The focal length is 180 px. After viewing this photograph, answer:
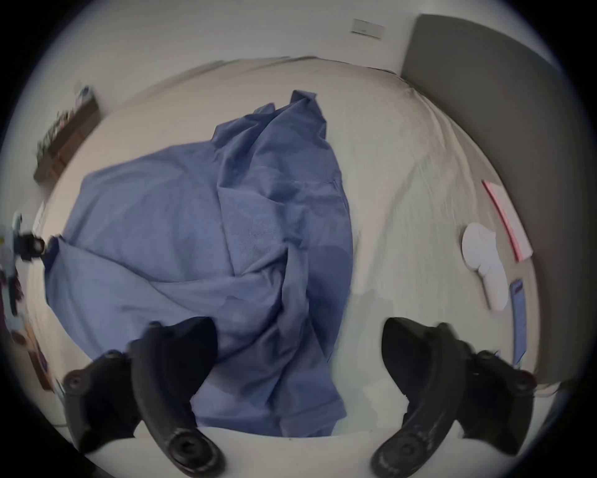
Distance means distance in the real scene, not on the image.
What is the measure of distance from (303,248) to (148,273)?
7.04 inches

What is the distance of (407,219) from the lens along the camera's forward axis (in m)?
0.198

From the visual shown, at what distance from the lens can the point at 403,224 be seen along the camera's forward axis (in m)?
0.194

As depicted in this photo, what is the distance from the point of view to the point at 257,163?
18.7cm

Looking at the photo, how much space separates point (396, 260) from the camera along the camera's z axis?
0.175m

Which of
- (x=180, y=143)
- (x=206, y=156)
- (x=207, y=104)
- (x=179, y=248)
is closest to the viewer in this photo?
(x=179, y=248)

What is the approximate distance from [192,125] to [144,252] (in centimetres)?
28.3

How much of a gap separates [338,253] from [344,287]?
0.033 meters

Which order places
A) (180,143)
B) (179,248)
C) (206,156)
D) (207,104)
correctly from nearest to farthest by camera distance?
1. (179,248)
2. (206,156)
3. (180,143)
4. (207,104)

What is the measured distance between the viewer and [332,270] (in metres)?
0.160

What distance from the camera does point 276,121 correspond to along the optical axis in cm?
19.8

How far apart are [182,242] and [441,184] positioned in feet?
1.296

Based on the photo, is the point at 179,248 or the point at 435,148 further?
the point at 435,148

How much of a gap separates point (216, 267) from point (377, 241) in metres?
0.169

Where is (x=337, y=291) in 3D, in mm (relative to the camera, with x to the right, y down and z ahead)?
(36, 47, 154)

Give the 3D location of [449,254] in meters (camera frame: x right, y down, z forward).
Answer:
(0.202, 0.020, 0.180)

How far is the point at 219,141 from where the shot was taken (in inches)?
8.02

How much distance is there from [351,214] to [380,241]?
4.5cm

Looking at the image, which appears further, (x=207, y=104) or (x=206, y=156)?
(x=207, y=104)

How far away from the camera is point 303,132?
21.3 cm

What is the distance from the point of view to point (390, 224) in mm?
193

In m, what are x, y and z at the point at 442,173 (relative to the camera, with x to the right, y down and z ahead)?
(0.275, -0.126, 0.248)

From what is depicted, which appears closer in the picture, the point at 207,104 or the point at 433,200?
the point at 433,200
